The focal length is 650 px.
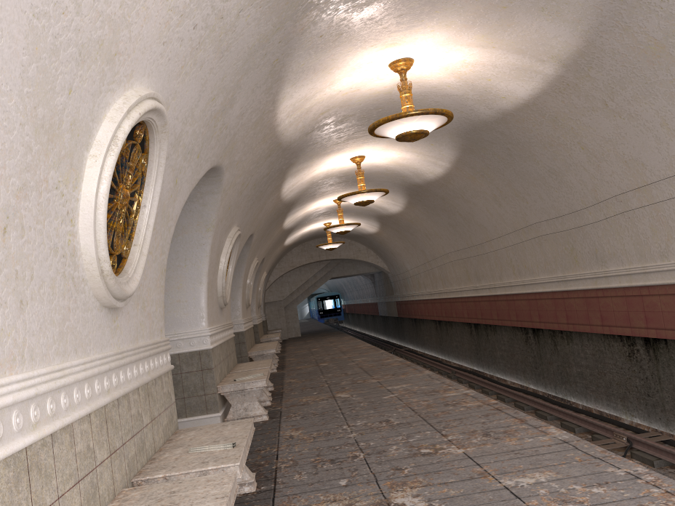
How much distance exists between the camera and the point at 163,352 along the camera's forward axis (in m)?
4.95

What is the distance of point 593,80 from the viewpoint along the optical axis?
7.08 meters

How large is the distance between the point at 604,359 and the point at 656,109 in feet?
14.9

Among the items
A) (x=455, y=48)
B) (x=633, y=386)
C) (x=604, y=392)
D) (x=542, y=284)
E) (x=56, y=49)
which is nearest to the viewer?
(x=56, y=49)

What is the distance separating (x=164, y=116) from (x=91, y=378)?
154 centimetres

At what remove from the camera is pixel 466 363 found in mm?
17954

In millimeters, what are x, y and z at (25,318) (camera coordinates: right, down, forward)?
(-1185, 248, 2432)

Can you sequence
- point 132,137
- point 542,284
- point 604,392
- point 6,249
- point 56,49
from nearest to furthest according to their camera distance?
point 6,249, point 56,49, point 132,137, point 604,392, point 542,284

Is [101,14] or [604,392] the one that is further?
[604,392]

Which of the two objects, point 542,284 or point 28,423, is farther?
point 542,284

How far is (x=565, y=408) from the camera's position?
36.1ft

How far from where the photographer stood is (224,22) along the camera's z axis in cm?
419

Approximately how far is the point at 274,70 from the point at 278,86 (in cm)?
52

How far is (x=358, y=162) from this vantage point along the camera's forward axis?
1240 cm

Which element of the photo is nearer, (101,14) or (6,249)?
(6,249)

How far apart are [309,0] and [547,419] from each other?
781 centimetres

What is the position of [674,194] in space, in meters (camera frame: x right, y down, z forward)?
(3.78, -0.66, 7.30)

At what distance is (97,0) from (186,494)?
89.2 inches

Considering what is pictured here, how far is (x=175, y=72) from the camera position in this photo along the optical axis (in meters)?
3.91

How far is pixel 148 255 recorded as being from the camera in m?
4.57

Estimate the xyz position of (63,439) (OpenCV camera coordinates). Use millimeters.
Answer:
(-1144, 779, 2671)

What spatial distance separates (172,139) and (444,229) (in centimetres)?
1233

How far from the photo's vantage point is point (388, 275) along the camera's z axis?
94.5 feet
